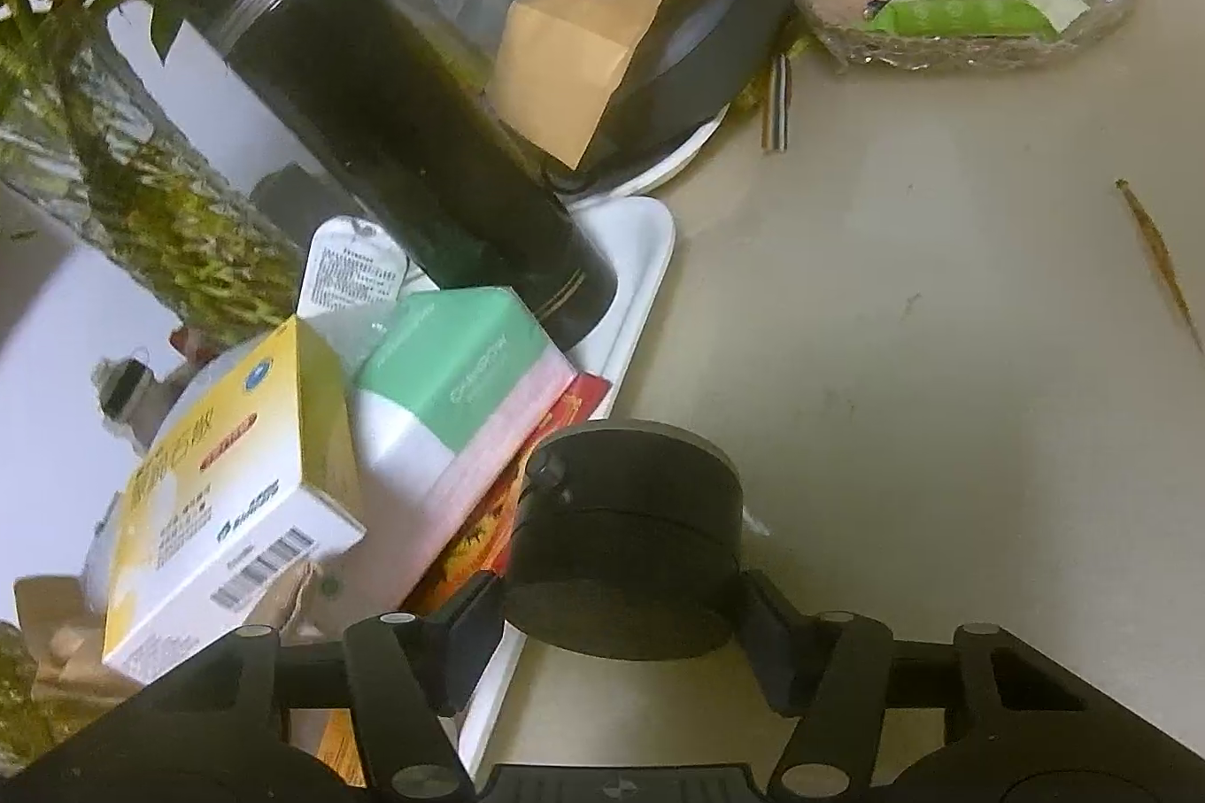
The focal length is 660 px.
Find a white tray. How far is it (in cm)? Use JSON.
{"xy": [647, 244], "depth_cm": 27.9}
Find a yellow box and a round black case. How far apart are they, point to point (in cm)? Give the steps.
Yellow box: pixel (227, 501), depth ~ 17.2 cm
Round black case: pixel (625, 536), depth ~ 13.1 cm
Offset in the image plane ~ 11.8 cm
Depth offset = 17.2 - 13.1 = 4.1 cm
Total distance = sqrt(offset in the image plane**2 + depth offset**2) = sqrt(11.8**2 + 4.1**2) = 12.5 cm
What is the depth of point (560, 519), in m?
0.137
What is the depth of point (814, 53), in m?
0.334
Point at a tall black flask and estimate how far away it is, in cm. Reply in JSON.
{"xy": [395, 138], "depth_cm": 21.8}
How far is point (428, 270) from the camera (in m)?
0.258
